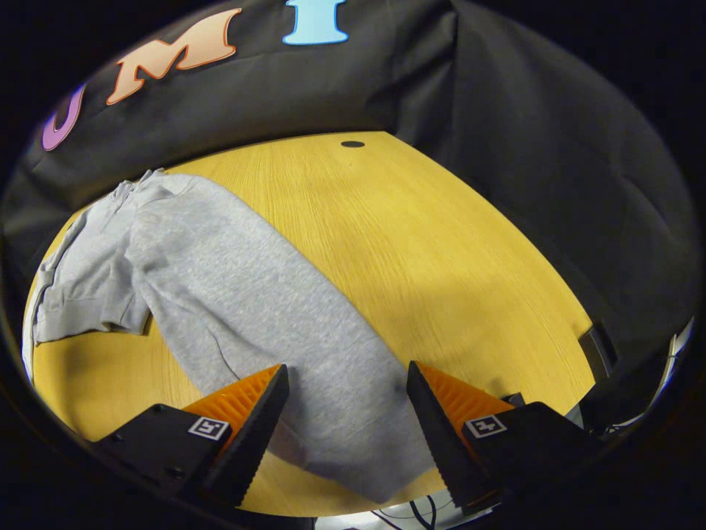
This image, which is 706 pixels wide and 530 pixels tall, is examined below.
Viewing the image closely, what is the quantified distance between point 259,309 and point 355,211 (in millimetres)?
177

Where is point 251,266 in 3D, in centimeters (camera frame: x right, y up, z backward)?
(-9.7, -0.2, -21.2)

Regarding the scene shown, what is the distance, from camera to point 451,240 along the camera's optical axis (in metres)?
0.256

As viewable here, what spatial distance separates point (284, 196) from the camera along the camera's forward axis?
314 millimetres

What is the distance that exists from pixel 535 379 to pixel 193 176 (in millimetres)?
578

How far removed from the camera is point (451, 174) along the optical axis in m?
0.388

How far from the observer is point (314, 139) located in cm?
52.5

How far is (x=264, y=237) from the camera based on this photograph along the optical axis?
23.7 centimetres

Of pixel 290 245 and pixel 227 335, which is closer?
pixel 227 335

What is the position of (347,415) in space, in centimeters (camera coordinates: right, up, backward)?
(-0.3, -11.2, -12.7)

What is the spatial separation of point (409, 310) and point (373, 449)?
0.423ft

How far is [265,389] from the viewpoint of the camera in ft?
0.343

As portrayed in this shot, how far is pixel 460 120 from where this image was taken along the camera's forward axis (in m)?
0.557

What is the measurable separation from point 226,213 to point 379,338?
0.250m

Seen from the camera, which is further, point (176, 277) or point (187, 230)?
point (187, 230)

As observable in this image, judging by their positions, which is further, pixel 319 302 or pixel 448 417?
pixel 319 302

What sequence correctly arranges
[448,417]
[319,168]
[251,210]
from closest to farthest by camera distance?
[448,417]
[251,210]
[319,168]

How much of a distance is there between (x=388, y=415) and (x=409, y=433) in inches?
0.85

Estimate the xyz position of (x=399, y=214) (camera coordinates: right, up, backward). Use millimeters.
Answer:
(59, 72, -287)

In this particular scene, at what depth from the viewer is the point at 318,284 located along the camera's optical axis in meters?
0.199

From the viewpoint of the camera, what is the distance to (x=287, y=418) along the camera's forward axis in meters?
0.122

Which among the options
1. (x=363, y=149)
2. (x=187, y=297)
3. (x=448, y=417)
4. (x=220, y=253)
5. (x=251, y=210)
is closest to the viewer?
(x=448, y=417)

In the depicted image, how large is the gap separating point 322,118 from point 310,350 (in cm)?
63.6
